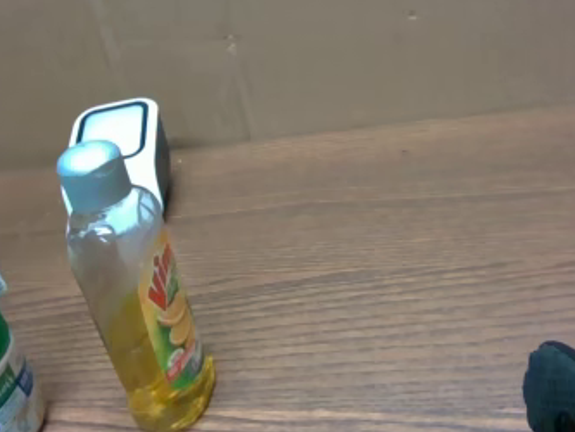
the bottle located at (120, 251) ahead of fingertips along the approach axis ... 5.9 inches
the bottle located at (120, 251) side relative to gripper (left/right) ... left
